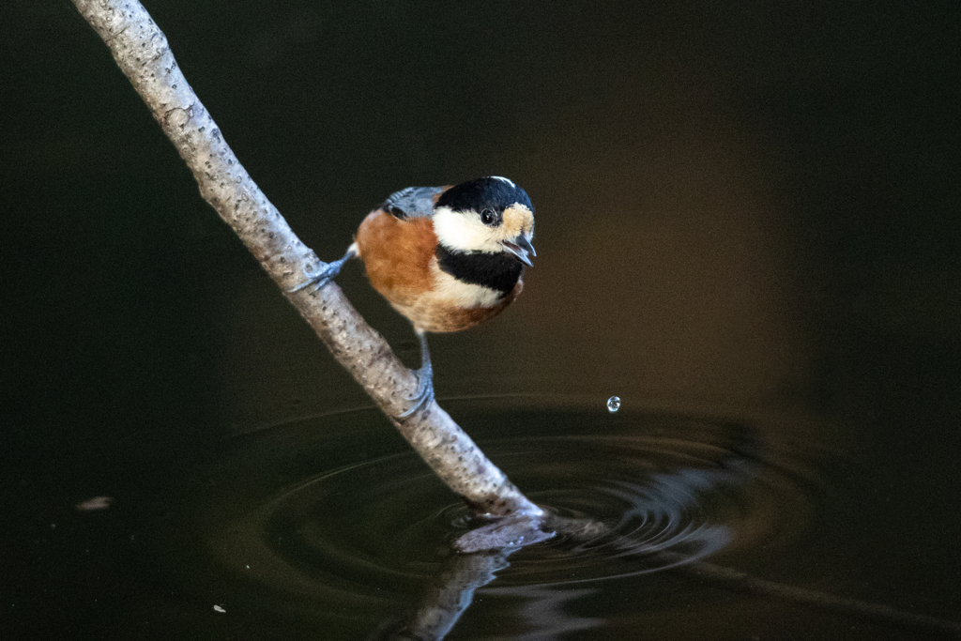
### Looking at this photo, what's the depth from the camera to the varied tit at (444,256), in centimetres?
43.0 cm

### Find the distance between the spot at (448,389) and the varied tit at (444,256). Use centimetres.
16.9 cm

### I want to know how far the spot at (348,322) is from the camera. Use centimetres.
44.3 cm

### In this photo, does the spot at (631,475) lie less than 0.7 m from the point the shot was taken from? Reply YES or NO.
YES

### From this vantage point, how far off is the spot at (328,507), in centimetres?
49.1 cm

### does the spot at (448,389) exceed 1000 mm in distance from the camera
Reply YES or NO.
NO

